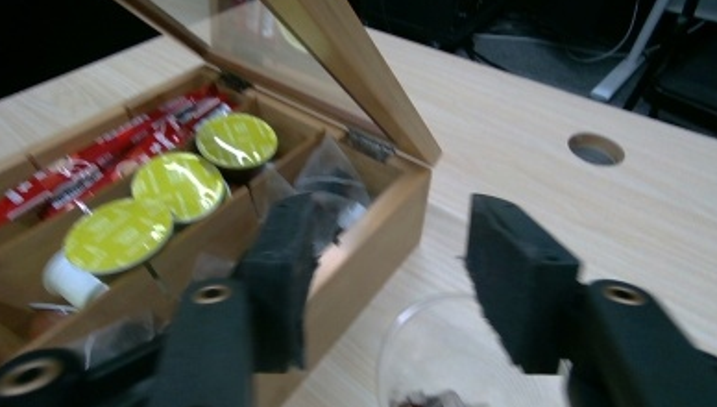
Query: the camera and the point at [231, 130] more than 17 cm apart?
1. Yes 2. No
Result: 1.
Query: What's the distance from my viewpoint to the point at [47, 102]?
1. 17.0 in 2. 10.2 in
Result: 1.
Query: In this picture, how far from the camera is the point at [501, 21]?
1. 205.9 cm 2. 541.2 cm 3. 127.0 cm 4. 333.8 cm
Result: 1.
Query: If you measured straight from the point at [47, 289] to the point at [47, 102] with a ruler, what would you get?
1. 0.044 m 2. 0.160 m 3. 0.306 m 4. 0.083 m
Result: 3.
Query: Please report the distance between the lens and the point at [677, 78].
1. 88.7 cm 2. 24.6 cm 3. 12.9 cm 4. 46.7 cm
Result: 1.
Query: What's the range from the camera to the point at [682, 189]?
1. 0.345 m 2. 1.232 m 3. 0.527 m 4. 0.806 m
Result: 1.
